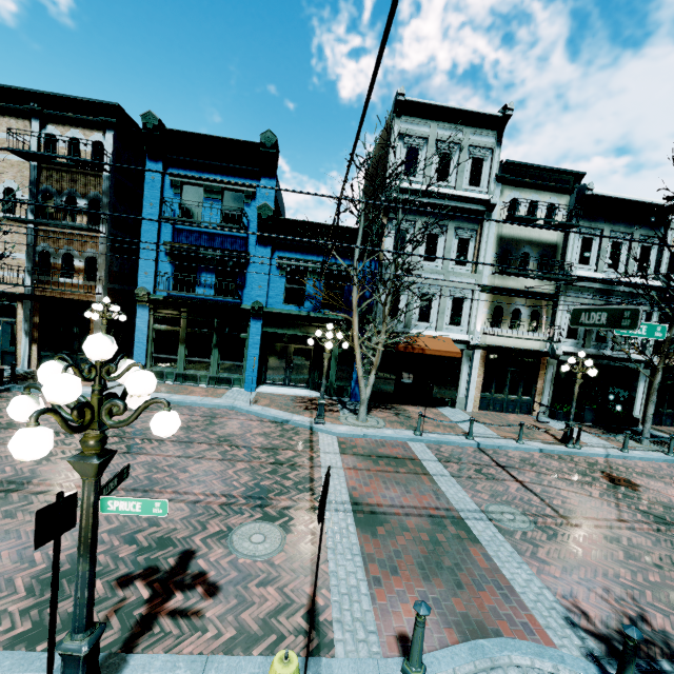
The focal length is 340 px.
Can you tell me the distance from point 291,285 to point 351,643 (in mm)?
13400

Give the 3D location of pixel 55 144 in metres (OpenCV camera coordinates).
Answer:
(-12.36, -8.43, 14.79)

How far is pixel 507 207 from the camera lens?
54.4 feet

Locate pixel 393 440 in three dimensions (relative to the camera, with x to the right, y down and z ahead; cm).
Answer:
(199, 366, 1188)

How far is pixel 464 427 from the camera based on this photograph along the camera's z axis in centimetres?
1402

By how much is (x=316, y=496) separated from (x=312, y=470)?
1.27m

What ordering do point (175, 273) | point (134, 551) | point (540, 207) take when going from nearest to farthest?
point (134, 551), point (175, 273), point (540, 207)

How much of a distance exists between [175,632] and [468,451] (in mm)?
9949

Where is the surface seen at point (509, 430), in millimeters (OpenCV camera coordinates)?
(7345, 3976, 14375)

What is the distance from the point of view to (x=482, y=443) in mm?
12211

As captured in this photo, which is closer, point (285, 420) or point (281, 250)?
point (285, 420)

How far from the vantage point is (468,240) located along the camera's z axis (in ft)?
55.2

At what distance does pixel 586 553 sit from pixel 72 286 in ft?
65.7

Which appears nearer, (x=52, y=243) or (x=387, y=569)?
(x=387, y=569)

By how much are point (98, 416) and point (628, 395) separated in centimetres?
2294

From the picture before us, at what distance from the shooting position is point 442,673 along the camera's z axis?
4039 mm

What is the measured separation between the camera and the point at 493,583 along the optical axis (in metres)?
5.71

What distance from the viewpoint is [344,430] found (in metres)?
12.0

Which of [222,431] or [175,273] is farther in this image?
[175,273]

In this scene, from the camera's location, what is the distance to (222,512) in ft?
22.4

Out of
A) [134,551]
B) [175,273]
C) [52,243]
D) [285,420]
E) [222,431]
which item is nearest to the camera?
[134,551]

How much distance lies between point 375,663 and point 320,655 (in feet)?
2.27

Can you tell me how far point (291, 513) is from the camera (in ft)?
23.1
